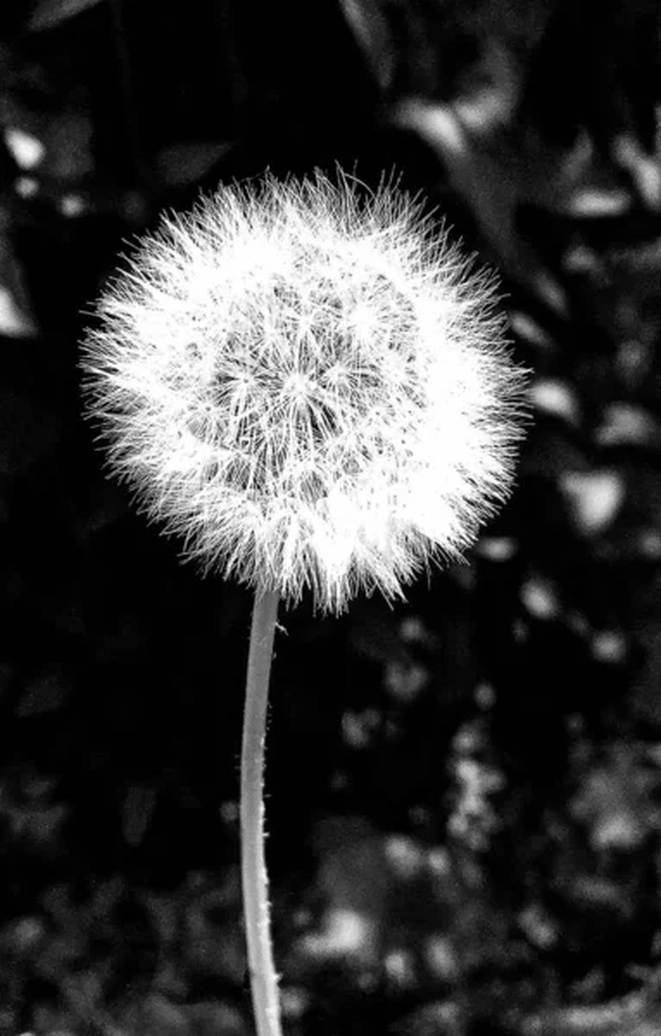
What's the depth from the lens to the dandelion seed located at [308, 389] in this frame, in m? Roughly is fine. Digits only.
0.16

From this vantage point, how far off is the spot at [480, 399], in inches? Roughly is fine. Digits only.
7

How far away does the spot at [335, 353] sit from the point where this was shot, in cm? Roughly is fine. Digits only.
17

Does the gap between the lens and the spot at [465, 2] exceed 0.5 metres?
nope

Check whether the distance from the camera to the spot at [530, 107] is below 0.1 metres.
nope

